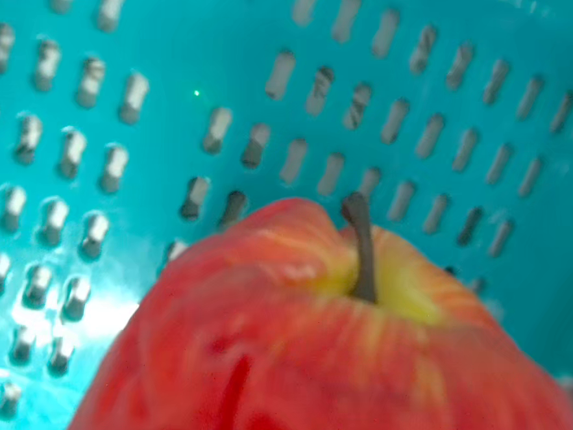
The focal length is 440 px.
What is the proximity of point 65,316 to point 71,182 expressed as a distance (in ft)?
0.104

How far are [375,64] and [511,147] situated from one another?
0.124 feet

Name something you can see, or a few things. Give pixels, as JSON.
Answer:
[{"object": "red apple", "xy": [302, 396]}]

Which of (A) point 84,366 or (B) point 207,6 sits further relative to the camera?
(A) point 84,366

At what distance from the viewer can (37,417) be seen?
0.380 feet

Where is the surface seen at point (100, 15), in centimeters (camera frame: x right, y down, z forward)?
(-3.9, -3.9, 8.6)

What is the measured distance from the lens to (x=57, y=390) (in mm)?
114

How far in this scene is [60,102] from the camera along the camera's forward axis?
90 mm

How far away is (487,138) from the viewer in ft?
0.327

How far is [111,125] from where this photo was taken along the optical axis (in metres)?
0.093

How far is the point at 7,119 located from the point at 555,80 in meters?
0.120

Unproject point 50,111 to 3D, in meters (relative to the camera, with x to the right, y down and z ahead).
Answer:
(-0.050, -0.021, 0.091)

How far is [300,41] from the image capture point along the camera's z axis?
9.0 cm

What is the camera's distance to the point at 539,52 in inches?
3.69

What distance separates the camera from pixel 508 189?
4.10 inches

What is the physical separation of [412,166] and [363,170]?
0.011 metres
